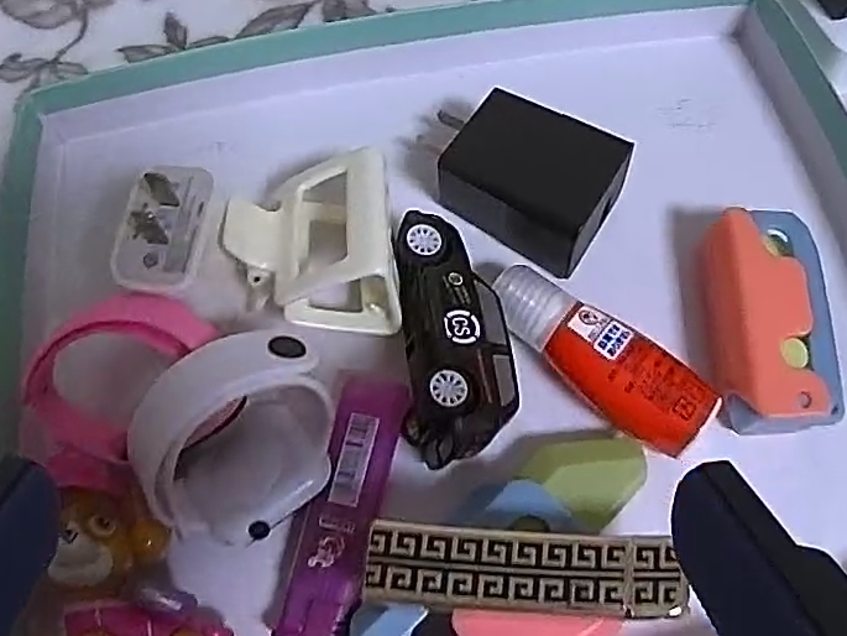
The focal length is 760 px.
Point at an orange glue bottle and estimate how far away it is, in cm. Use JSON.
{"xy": [623, 374], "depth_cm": 20.0}
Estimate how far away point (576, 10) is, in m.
0.267
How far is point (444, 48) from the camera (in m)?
0.274
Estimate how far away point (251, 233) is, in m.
0.221
